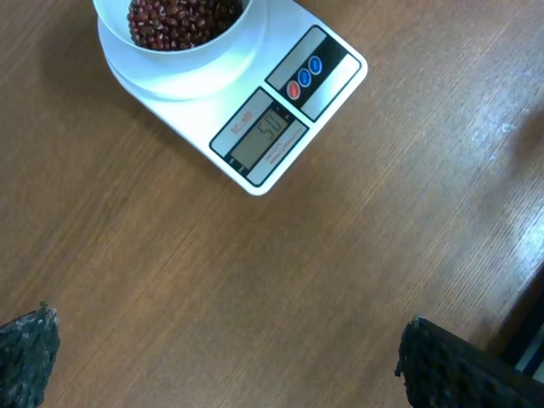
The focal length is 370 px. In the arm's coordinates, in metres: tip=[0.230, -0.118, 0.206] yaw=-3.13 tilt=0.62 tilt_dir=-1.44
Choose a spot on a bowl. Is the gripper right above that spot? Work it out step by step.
Bowl: pixel (195, 57)
Where the gripper would land: (255, 286)
Gap right in the picture: about -0.042 m
Gap up in the picture: about 0.165 m
Picture right, in the arm's axes = (cos(yaw), sin(yaw)) = (cos(-3.13), sin(-3.13)) = (-1.000, -0.012)
Picture up, in the arm's axes = (-sin(yaw), cos(yaw)) = (0.012, -1.000)
Move = gap right * picture right + gap up * picture up = -0.042 * (-1.000, -0.012) + 0.165 * (0.012, -1.000) = (0.044, -0.164) m
Goal = tip + move = (0.230, -0.118) + (0.044, -0.164) = (0.274, -0.282) m
Distance to move = sqrt(0.044^2 + (-0.164)^2) = 0.170 m
Lined up (within 0.02 m)? 0.170 >= 0.02, so no
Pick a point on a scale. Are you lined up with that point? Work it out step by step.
Scale: pixel (248, 103)
Where the gripper would land: (255, 286)
Gap right in the picture: about -0.005 m
Gap up in the picture: about 0.151 m
Picture right, in the arm's axes = (cos(yaw), sin(yaw)) = (cos(-3.13), sin(-3.13)) = (-1.000, -0.012)
Picture up, in the arm's axes = (-sin(yaw), cos(yaw)) = (0.012, -1.000)
Move = gap right * picture right + gap up * picture up = -0.005 * (-1.000, -0.012) + 0.151 * (0.012, -1.000) = (0.007, -0.151) m
Goal = tip + move = (0.230, -0.118) + (0.007, -0.151) = (0.237, -0.269) m
Distance to move = sqrt(0.007^2 + (-0.151)^2) = 0.151 m
Lined up (within 0.02 m)? 0.151 >= 0.02, so no
